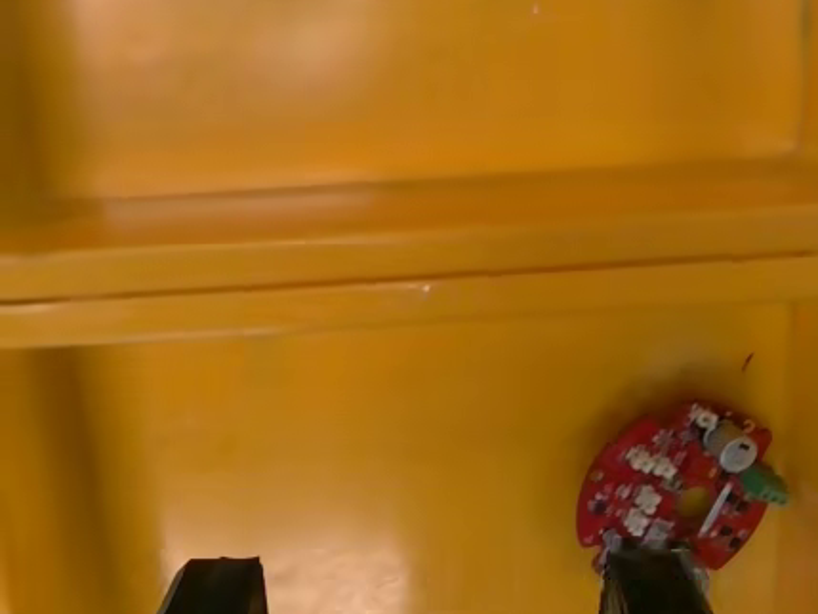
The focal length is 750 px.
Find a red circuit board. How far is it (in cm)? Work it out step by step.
Pixel: (679, 485)
Edges: (580, 488), (786, 488)
Span in the image = 786 - 580 = 206 px
Real span ≈ 8.8 cm
Distance from the camera = focal length * real span / span in the image = 750 * 8.8 / 206 = 32.0 cm
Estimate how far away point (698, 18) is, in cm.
28.7
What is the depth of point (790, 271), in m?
0.243
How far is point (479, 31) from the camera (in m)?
0.284
